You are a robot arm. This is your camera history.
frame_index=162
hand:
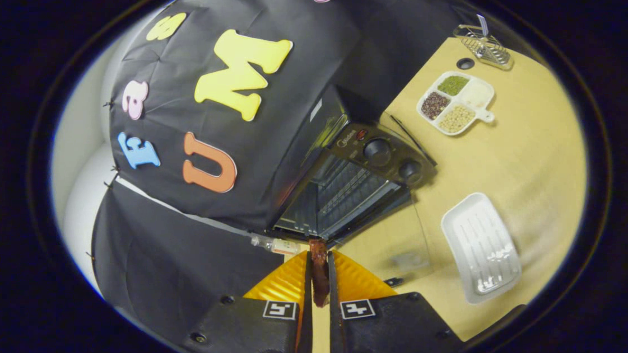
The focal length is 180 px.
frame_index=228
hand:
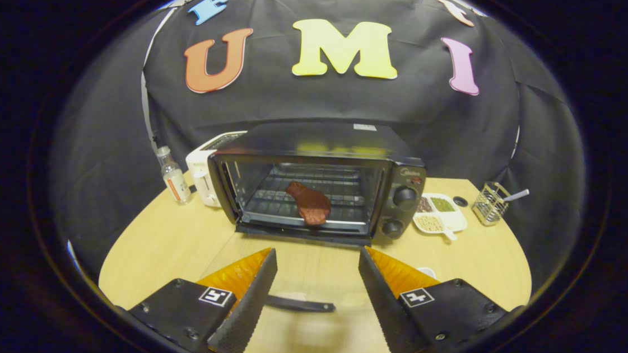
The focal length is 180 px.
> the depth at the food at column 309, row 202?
The depth is 33.8 cm.
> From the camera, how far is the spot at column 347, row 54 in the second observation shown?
Somewhere near 46.5 cm.
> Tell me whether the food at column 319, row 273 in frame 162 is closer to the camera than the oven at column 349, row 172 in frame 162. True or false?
true
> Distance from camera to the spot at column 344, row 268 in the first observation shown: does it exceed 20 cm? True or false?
false
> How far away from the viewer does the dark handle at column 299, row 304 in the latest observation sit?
It's 19.8 cm away.
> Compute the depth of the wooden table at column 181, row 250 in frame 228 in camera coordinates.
The camera is 28.4 cm from the wooden table at column 181, row 250 in frame 228.
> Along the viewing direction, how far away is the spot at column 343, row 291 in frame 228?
About 22.6 cm.
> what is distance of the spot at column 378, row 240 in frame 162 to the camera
Close to 33.6 cm.
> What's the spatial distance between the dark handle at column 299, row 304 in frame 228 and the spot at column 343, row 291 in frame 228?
approx 7.5 cm
